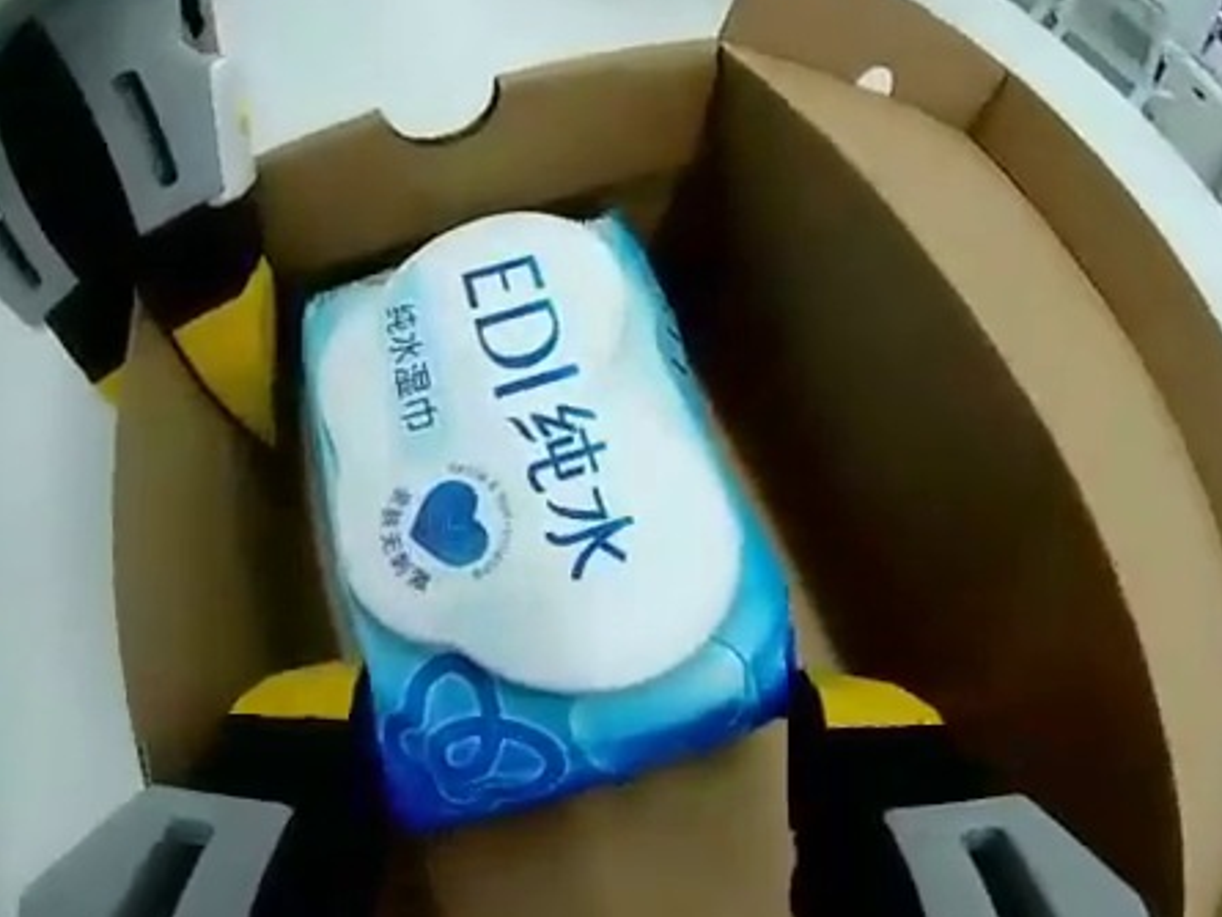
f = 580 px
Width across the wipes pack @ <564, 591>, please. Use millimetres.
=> The wipes pack @ <564, 591> has a width of 76mm.
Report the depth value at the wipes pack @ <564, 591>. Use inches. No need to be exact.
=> Relative to the camera, the wipes pack @ <564, 591> sits at a depth of 4in.
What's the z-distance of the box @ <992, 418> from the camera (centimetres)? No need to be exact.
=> The box @ <992, 418> lies at roughly 9cm from the camera.
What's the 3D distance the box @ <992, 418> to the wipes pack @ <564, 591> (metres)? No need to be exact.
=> Going straight from the box @ <992, 418> to the wipes pack @ <564, 591> covers 0.08m.
